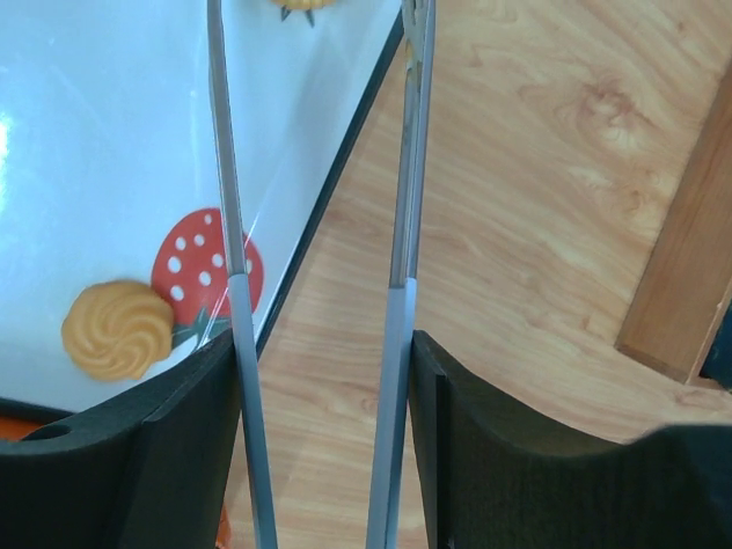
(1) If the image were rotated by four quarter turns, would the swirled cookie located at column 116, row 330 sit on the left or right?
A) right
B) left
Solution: B)
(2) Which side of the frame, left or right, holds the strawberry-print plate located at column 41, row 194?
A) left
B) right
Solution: A)
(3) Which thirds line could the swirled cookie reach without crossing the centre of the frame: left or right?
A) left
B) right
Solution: A)
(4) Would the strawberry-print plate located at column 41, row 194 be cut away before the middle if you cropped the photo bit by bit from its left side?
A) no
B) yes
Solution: B)
